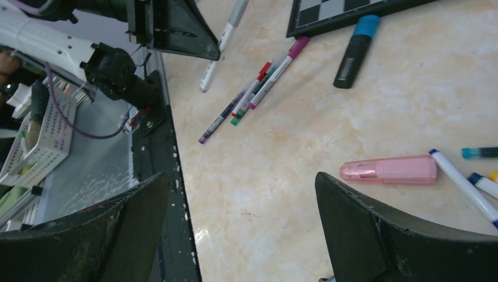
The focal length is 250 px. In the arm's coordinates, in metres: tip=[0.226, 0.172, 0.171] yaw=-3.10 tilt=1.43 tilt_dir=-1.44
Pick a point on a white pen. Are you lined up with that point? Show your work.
White pen: pixel (209, 76)
Spot straight below the gripper: (324, 229)
Offset right in the image: about -0.086 m
Offset up in the image: about 0.173 m
Image right, in the arm's axes = (cos(yaw), sin(yaw)) = (cos(-3.10), sin(-3.10)) = (-0.999, -0.042)
Image up, in the arm's axes = (-sin(yaw), cos(yaw)) = (0.042, -0.999)
Move = offset right * image right + offset up * image up = -0.086 * (-0.999, -0.042) + 0.173 * (0.042, -0.999) = (0.093, -0.169) m
Goal = tip + move = (0.226, 0.172) + (0.093, -0.169) = (0.319, 0.003) m
Distance to move = sqrt(0.093^2 + (-0.169)^2) = 0.193 m
Lined up (within 0.02 m)? 0.193 >= 0.02, so no
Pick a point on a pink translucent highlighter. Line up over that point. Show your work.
Pink translucent highlighter: pixel (412, 170)
Spot straight below the gripper: (324, 229)
Offset right in the image: about 0.094 m
Offset up in the image: about 0.040 m
Image right, in the arm's axes = (cos(yaw), sin(yaw)) = (cos(-3.10), sin(-3.10)) = (-0.999, -0.042)
Image up, in the arm's axes = (-sin(yaw), cos(yaw)) = (0.042, -0.999)
Move = offset right * image right + offset up * image up = 0.094 * (-0.999, -0.042) + 0.040 * (0.042, -0.999) = (-0.092, -0.044) m
Goal = tip + move = (0.226, 0.172) + (-0.092, -0.044) = (0.134, 0.128) m
Distance to move = sqrt((-0.092)^2 + (-0.044)^2) = 0.102 m
Lined up before the move (within 0.02 m)? 0.102 >= 0.02, so no
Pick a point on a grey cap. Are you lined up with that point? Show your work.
Grey cap: pixel (239, 13)
Spot straight below the gripper: (324, 229)
Offset right in the image: about -0.021 m
Offset up in the image: about 0.204 m
Image right, in the arm's axes = (cos(yaw), sin(yaw)) = (cos(-3.10), sin(-3.10)) = (-0.999, -0.042)
Image up, in the arm's axes = (-sin(yaw), cos(yaw)) = (0.042, -0.999)
Move = offset right * image right + offset up * image up = -0.021 * (-0.999, -0.042) + 0.204 * (0.042, -0.999) = (0.030, -0.203) m
Goal = tip + move = (0.226, 0.172) + (0.030, -0.203) = (0.256, -0.031) m
Distance to move = sqrt(0.030^2 + (-0.203)^2) = 0.205 m
Lined up (within 0.02 m)? 0.205 >= 0.02, so no
